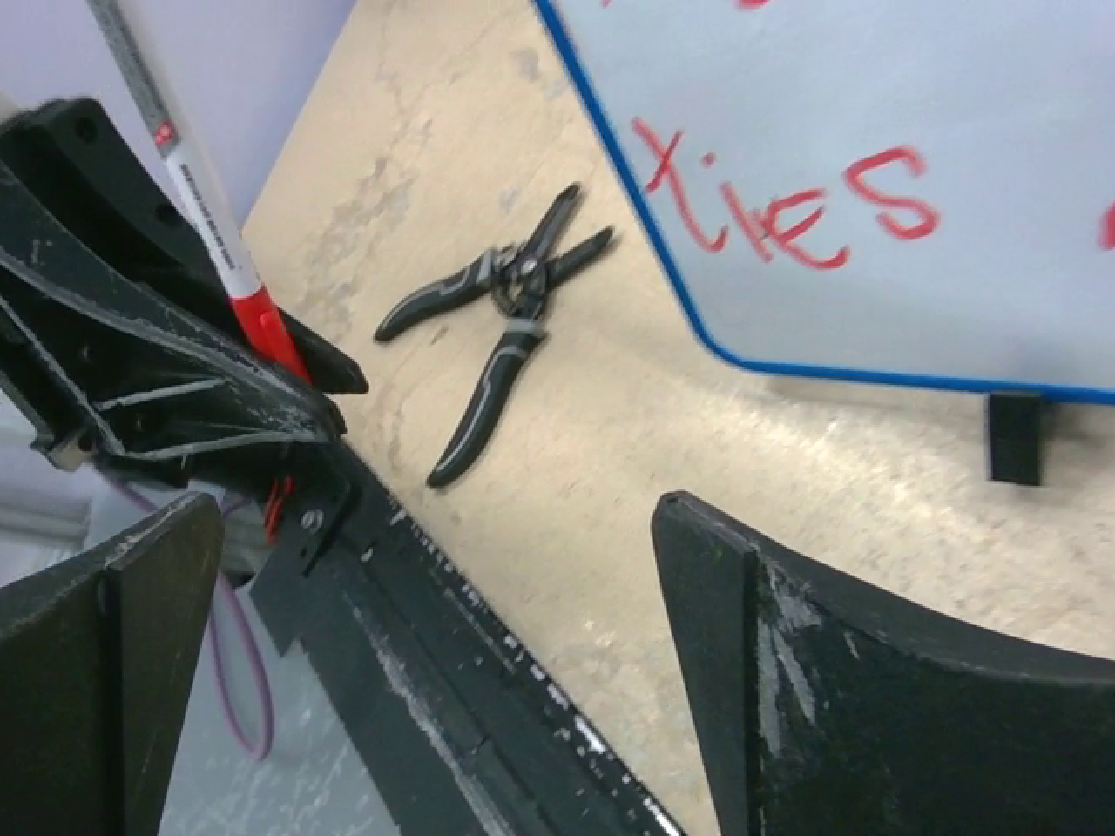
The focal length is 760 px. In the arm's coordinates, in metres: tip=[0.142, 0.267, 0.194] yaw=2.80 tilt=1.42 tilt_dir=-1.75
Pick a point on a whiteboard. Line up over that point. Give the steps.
Whiteboard: pixel (891, 161)
Spot straight below the gripper: (815, 689)
Gap right in the image ≈ 0.089 m
Gap up in the image ≈ 0.099 m
Image right, in the arm's axes = (cos(yaw), sin(yaw)) = (cos(2.80), sin(2.80)) = (-0.942, 0.335)
Image up, in the arm's axes = (-sin(yaw), cos(yaw)) = (-0.335, -0.942)
Move = gap right × image right + gap up × image up = 0.089 × (-0.942, 0.335) + 0.099 × (-0.335, -0.942) = (-0.117, -0.063) m
Goal = tip + move = (0.142, 0.267) + (-0.117, -0.063) = (0.025, 0.204) m
Length of the move = √((-0.117)² + (-0.063)²) = 0.133 m
Lined up before the move (within 0.02 m)? 0.133 ≥ 0.02, so no
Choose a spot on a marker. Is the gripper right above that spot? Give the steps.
Marker: pixel (189, 164)
Spot straight below the gripper: (815, 689)
Gap right in the image ≈ -0.028 m
Gap up in the image ≈ 0.095 m
Image right, in the arm's axes = (cos(yaw), sin(yaw)) = (cos(2.80), sin(2.80)) = (-0.942, 0.335)
Image up, in the arm's axes = (-sin(yaw), cos(yaw)) = (-0.335, -0.942)
Move = gap right × image right + gap up × image up = -0.028 × (-0.942, 0.335) + 0.095 × (-0.335, -0.942) = (-0.005, -0.099) m
Goal = tip + move = (0.142, 0.267) + (-0.005, -0.099) = (0.137, 0.168) m
Length of the move = √((-0.005)² + (-0.099)²) = 0.099 m
Lined up (within 0.02 m)? 0.099 ≥ 0.02, so no
